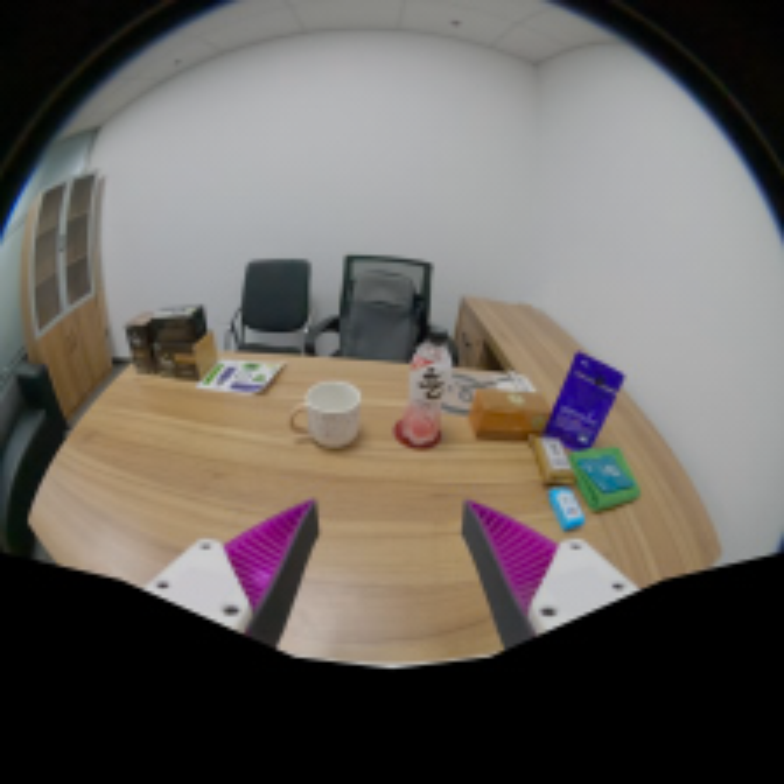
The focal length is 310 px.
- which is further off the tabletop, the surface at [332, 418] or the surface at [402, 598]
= surface at [332, 418]
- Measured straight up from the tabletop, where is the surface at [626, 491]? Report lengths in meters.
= 0.028
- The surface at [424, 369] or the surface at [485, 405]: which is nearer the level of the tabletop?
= surface at [485, 405]
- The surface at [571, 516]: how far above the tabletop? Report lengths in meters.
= 0.021
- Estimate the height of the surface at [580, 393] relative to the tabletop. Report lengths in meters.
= 0.116
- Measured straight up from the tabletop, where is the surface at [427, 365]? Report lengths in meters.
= 0.165
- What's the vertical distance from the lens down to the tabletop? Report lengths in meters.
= 0.382
